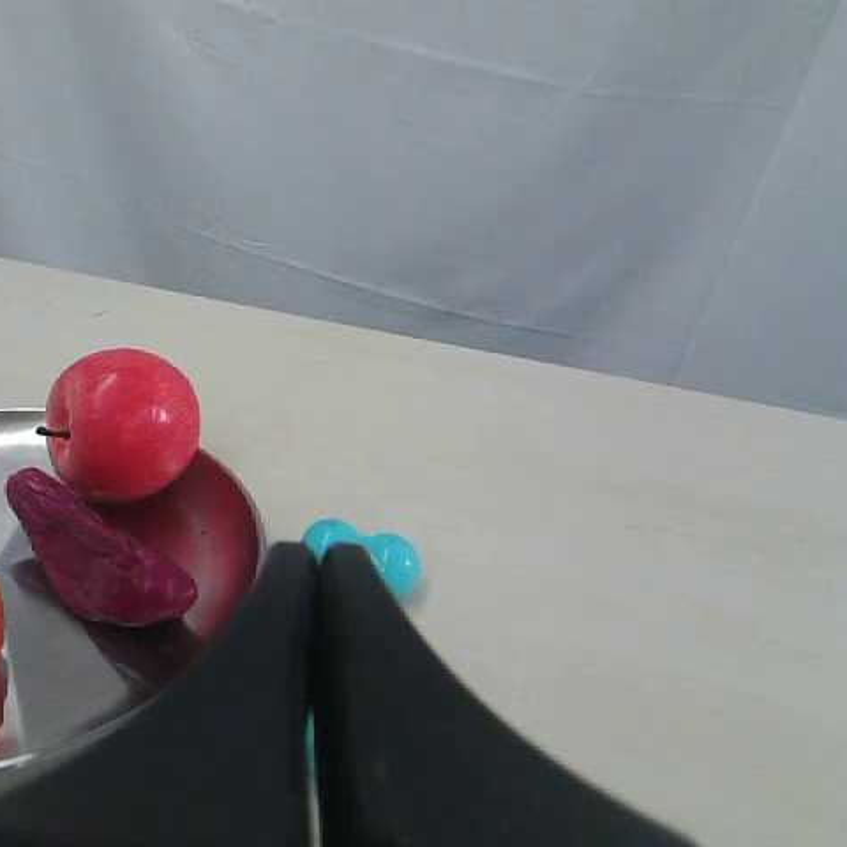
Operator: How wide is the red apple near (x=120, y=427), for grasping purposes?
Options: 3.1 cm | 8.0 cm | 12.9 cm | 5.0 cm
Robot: 8.0 cm
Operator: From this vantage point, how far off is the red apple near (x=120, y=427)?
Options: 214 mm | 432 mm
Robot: 432 mm
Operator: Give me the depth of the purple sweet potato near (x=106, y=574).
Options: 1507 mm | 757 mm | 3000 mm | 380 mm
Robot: 380 mm
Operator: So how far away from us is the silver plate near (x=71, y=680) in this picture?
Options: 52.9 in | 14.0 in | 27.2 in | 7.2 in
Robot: 14.0 in
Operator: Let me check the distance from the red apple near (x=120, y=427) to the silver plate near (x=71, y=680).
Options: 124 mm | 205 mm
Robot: 124 mm
